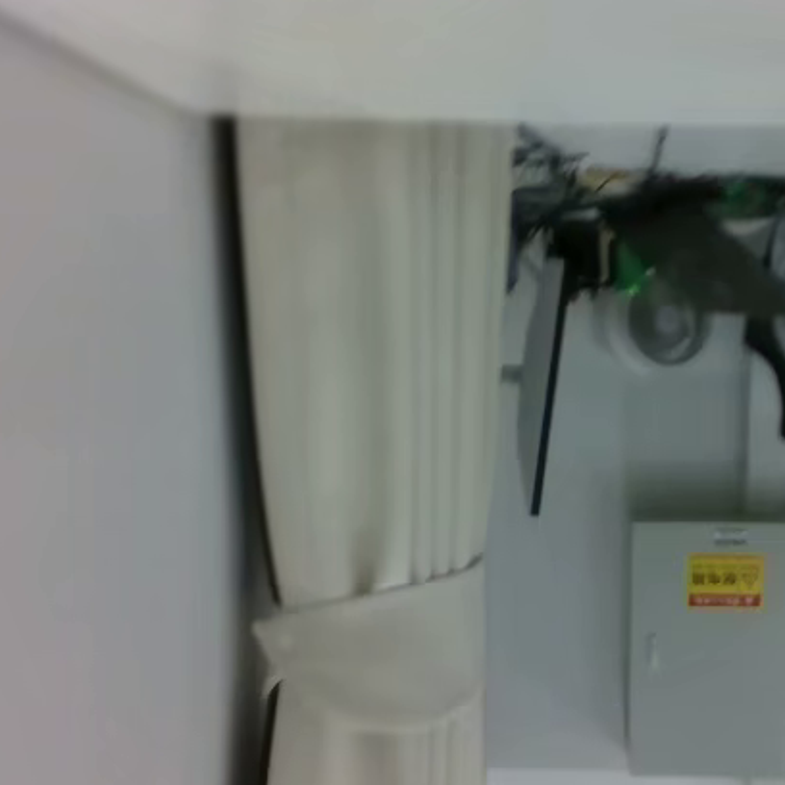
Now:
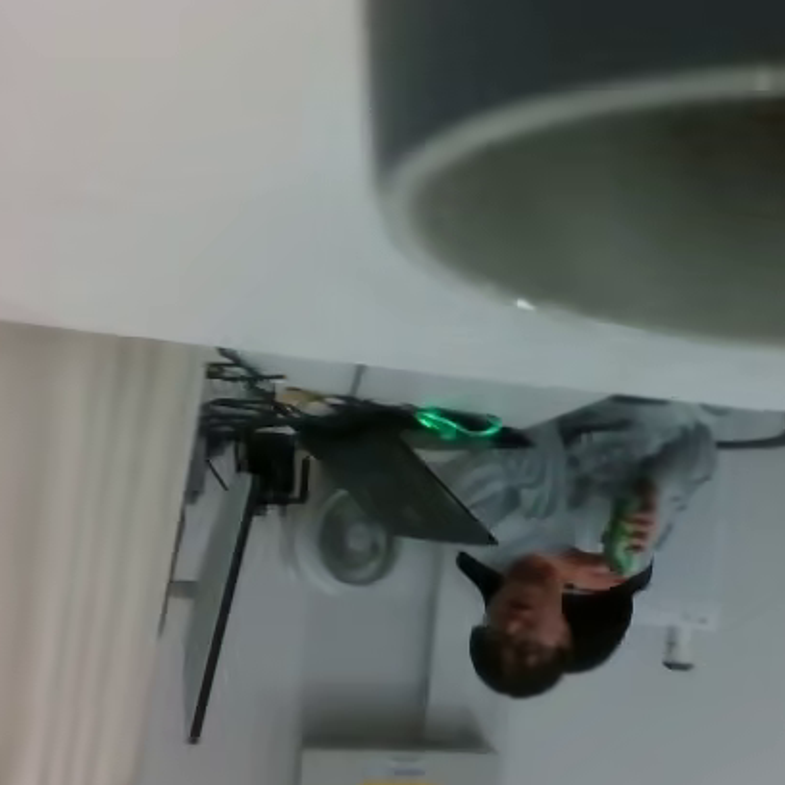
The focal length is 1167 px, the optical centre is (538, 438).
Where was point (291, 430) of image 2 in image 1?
[595, 212]
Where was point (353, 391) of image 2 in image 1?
[654, 165]
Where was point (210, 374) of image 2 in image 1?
[514, 161]
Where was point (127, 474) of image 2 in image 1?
[453, 262]
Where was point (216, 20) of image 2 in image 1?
out of view
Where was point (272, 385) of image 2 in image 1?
[574, 168]
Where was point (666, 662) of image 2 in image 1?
out of view
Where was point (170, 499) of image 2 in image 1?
[493, 287]
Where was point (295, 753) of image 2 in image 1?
[624, 524]
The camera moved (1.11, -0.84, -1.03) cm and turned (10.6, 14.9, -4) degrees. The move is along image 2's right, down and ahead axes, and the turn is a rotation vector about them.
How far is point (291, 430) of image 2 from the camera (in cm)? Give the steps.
Match in image 1: (595, 212)
Lens distortion: small
Corrected for the turn = (595, 212) rotated by (-10.6, -14.9, 4) degrees = (297, 423)
Shift in y = 423 - 430 = -7 px, too small to triangulate
Estimated depth ≈ 169.9 cm
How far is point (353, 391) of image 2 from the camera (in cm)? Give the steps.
Match in image 1: (654, 165)
Lens distortion: small
Corrected for the turn = (654, 165) rotated by (-10.6, -14.9, 4) degrees = (360, 384)
Shift in x = 360 - 353 = 7 px, too small to triangulate
Estimated depth ≈ 137.1 cm
